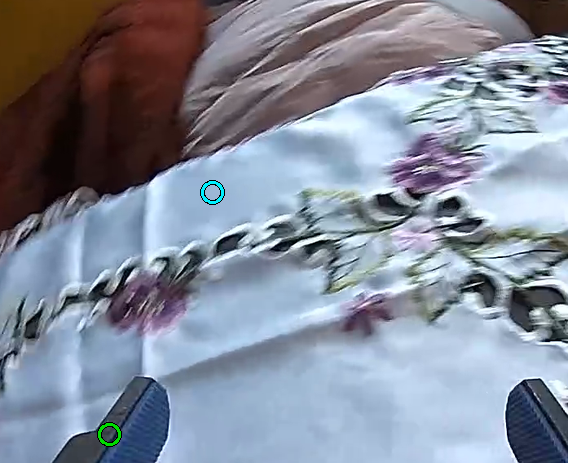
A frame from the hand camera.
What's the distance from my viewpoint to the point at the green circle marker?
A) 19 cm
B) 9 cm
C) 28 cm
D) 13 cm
B
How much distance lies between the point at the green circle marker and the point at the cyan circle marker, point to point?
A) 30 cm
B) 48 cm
A
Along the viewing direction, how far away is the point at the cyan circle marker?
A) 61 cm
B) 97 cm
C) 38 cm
C
